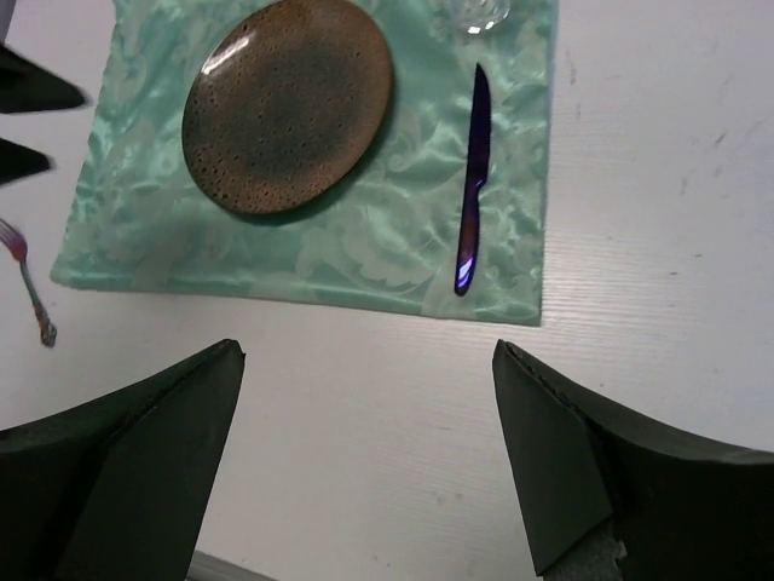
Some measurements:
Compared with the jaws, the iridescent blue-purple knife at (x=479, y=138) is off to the right.
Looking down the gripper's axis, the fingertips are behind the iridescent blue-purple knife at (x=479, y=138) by 11.4 in.
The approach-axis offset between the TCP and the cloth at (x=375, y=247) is 8.9 in.
